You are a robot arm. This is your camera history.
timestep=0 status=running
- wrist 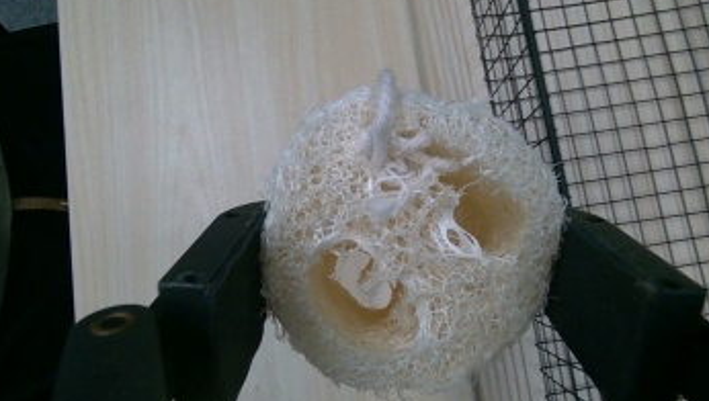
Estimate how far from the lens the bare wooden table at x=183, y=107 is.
~25.8 cm
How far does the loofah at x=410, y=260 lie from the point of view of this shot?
~7.2 cm
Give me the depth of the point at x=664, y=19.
~25.2 cm
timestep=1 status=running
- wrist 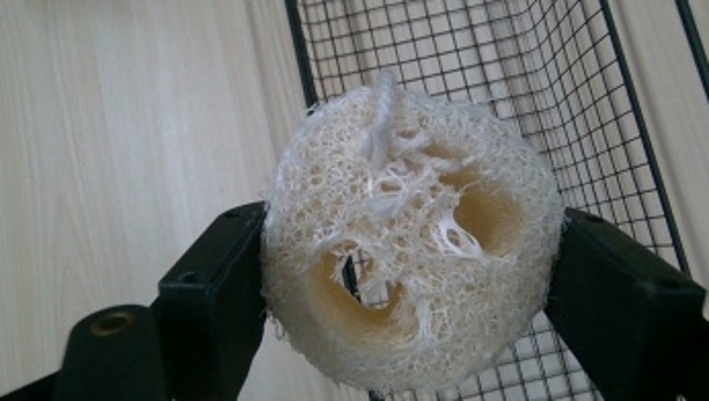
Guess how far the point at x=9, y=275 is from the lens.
~27.6 cm
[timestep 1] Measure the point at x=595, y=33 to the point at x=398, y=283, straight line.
~28.6 cm
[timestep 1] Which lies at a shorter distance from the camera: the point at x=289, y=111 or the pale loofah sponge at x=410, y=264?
the pale loofah sponge at x=410, y=264
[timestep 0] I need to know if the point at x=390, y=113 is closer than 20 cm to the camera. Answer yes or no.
yes
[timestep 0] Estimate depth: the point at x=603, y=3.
~25.5 cm
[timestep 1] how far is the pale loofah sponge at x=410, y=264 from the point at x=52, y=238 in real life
~28.5 cm
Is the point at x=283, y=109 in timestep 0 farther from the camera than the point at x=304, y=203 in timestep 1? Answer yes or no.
yes
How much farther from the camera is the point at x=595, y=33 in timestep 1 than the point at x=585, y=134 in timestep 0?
4.0 cm
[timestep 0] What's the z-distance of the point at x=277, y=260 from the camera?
~7.5 cm
